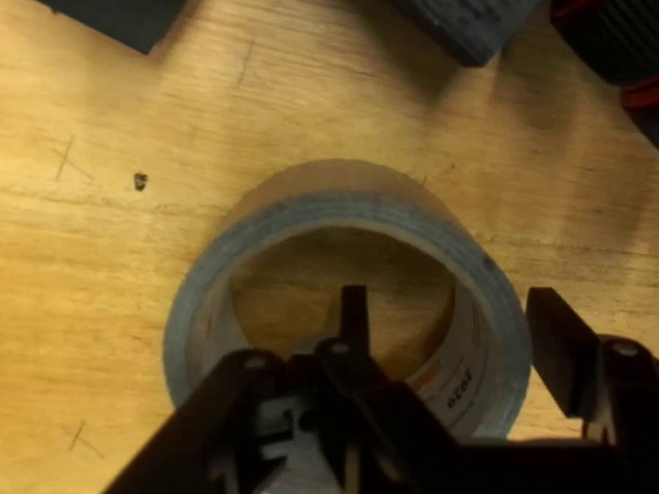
The spot at pixel column 548, row 155 is how far from the camera? Answer in a sentence.

That's 17.3 centimeters.

Is the distance from the camera to the spot at pixel column 610, row 281 greater than the distance to the spot at pixel column 157, row 485? Yes or no?

yes

Give me the range from the camera to the spot at pixel column 643, row 307. Answer in a sentence.

The camera is 19.0 centimeters from the spot at pixel column 643, row 307.

Measure the spot at pixel column 643, row 307 to the spot at pixel column 157, row 485, straight line. Tell me briefly.

Just about 17.4 centimeters.

Give me the direct distance from the spot at pixel column 502, row 299 to the spot at pixel column 548, row 155. Answer in a sentence.

I'd say 6.8 centimeters.

